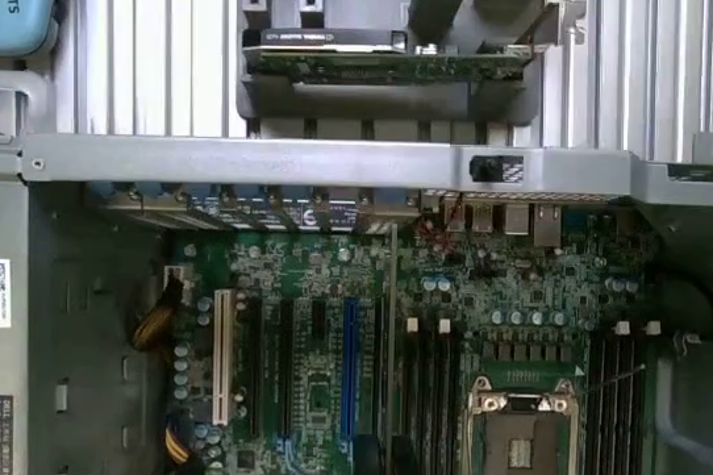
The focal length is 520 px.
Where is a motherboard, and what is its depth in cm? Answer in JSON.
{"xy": [284, 325], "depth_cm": 33.6}
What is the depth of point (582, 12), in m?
0.233
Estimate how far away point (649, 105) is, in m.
0.364
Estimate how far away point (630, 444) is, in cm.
34.4
